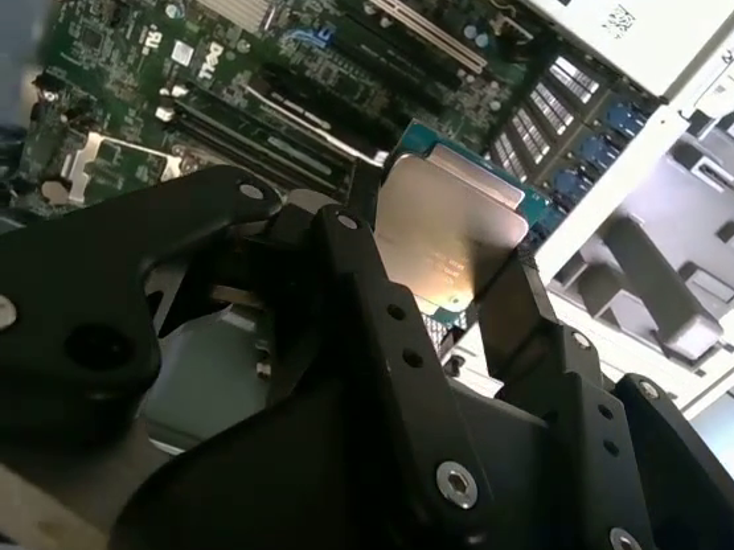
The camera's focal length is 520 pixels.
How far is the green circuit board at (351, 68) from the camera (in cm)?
35.6
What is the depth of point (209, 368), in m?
0.406
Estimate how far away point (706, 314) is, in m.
0.329
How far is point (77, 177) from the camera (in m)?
0.358
